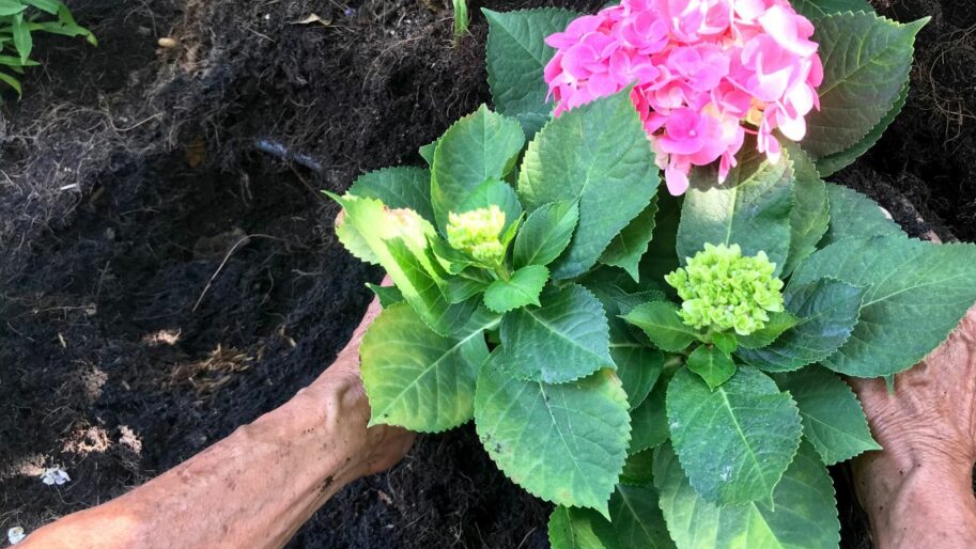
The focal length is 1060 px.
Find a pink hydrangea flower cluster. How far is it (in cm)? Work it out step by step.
Position in the image: (695, 68)
Endpoints: (548, 44), (820, 83)
Apparent size = √((820 - 548)² + (83 - 44)²) = 275 px
True size ≈ 14.1 cm
Depth = focal length × true size / apparent size = 1060 × 14.1 / 275 = 54.3 cm
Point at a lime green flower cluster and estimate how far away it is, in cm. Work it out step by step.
Position in the image: (727, 291)
Endpoints: (669, 284), (781, 295)
Apparent size = √((781 - 669)² + (295 - 284)²) = 113 px
True size ≈ 5.6 cm
Depth = focal length × true size / apparent size = 1060 × 5.6 / 113 = 52.5 cm
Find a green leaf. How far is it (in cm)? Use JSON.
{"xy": [904, 295], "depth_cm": 56.2}
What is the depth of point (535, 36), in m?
0.688
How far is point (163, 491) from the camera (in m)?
0.586
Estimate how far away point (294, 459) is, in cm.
64.5
